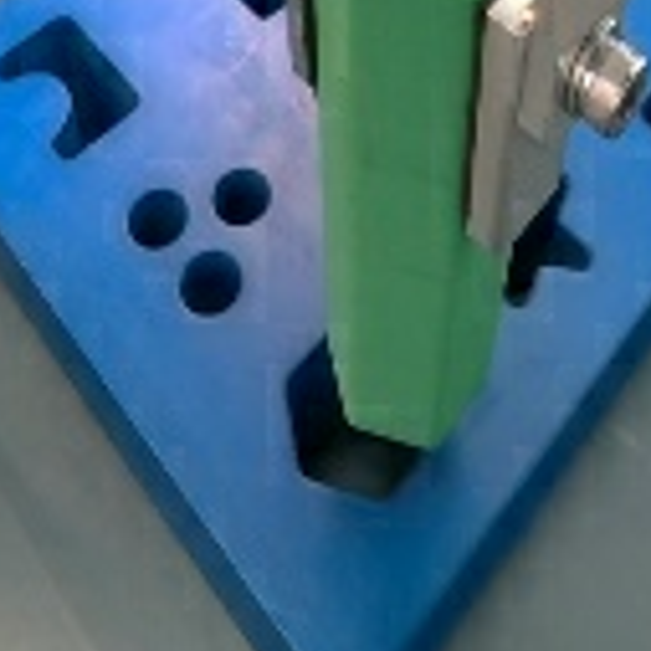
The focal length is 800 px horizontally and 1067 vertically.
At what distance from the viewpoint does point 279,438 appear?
0.713 ft

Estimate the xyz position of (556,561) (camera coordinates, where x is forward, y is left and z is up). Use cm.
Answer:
(25.1, -7.3, -5.6)

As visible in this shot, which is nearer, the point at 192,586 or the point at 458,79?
the point at 458,79

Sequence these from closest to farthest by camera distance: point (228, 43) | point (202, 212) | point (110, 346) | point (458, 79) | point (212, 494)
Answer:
1. point (458, 79)
2. point (212, 494)
3. point (110, 346)
4. point (202, 212)
5. point (228, 43)

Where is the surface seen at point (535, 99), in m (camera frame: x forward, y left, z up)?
(0.112, -0.030, 0.024)

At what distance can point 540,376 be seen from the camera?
8.80 inches

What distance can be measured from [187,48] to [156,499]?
0.387 feet

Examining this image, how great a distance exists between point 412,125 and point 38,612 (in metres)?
0.185

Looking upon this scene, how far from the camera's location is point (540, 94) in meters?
0.111

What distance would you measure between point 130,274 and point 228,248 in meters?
0.029

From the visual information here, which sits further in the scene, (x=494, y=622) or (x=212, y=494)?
(x=494, y=622)

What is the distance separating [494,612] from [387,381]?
0.351 feet

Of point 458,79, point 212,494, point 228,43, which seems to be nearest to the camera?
point 458,79

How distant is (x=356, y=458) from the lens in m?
0.264

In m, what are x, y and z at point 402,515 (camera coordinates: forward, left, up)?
(0.207, -0.020, -0.037)

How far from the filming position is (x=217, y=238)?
0.809 feet

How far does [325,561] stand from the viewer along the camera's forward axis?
20.2 cm

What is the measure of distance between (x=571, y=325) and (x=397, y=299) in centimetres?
10.1

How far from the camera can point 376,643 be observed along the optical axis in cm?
19.4

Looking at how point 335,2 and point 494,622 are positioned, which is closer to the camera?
point 335,2

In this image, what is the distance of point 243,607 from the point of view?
219 mm

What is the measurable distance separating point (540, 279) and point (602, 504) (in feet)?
0.212

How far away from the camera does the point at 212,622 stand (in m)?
0.248
